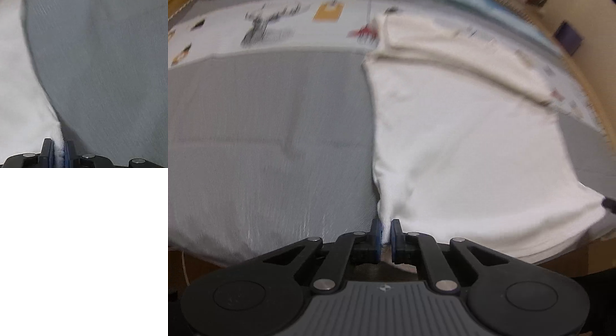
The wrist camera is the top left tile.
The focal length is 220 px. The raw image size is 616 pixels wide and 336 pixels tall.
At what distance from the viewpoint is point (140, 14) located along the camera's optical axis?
0.914ft

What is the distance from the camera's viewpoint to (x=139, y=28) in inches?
10.54

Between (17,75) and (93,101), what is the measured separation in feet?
0.312

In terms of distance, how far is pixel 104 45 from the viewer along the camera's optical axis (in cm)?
26.3

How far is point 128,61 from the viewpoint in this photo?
9.77 inches

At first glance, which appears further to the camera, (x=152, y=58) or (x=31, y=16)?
(x=31, y=16)

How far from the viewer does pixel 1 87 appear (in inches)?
10.03

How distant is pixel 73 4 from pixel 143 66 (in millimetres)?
136

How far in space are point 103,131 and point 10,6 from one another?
23.9 centimetres

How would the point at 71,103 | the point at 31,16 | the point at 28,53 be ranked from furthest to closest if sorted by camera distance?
the point at 31,16, the point at 28,53, the point at 71,103

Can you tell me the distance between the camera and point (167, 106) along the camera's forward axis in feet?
0.714

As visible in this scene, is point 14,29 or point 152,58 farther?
point 14,29

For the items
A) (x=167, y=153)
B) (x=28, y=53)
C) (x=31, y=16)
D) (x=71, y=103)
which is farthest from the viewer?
(x=31, y=16)

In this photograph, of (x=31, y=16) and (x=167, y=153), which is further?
(x=31, y=16)

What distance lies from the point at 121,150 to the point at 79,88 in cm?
7.9

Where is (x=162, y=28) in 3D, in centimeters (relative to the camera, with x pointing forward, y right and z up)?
(26.3, 9.7, 6.7)

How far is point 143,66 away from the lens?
0.243 m

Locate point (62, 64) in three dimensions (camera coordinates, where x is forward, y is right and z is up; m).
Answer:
(0.261, -0.025, 0.022)

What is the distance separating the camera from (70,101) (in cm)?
23.7

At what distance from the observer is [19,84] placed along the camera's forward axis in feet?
0.831

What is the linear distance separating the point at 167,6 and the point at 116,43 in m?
0.096

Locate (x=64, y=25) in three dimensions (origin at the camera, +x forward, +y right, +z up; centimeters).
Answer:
(28.9, -2.4, 7.6)

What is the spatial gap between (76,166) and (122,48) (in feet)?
0.607
